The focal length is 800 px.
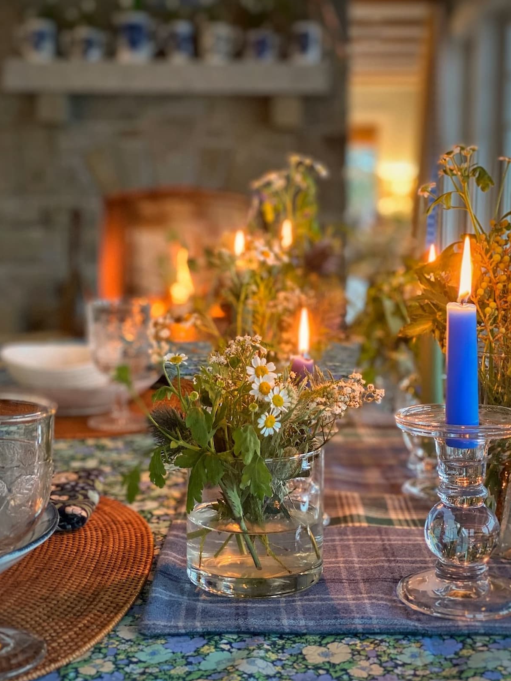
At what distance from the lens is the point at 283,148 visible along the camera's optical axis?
3816mm

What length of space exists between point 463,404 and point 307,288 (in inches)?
21.9

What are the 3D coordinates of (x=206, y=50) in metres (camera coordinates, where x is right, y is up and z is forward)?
(-0.22, 1.32, 3.64)

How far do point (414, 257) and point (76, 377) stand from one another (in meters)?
0.60

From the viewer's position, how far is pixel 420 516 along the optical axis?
0.85 metres

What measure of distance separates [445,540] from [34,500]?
12.6 inches

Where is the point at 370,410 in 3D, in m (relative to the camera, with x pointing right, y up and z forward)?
(0.20, -0.12, 1.42)

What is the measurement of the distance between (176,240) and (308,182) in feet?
1.24

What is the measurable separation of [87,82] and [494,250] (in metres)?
3.35

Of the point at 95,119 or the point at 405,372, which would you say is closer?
the point at 405,372

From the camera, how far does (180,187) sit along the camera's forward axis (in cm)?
397

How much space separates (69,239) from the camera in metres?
3.92

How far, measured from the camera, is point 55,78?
369 centimetres

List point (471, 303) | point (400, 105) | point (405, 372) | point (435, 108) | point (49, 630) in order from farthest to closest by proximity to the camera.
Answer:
1. point (400, 105)
2. point (435, 108)
3. point (405, 372)
4. point (471, 303)
5. point (49, 630)

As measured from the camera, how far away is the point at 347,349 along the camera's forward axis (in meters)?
0.96

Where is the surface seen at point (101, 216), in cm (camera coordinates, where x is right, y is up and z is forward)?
(-77, 62, 397)

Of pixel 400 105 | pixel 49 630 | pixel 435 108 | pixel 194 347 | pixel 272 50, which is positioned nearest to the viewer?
pixel 49 630

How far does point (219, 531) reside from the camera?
0.65 metres

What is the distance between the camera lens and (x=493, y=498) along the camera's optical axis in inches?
28.2

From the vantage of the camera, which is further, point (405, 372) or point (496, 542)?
point (405, 372)

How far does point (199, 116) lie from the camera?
12.6 ft

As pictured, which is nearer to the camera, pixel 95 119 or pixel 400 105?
pixel 95 119

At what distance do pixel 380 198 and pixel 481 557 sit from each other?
841 cm
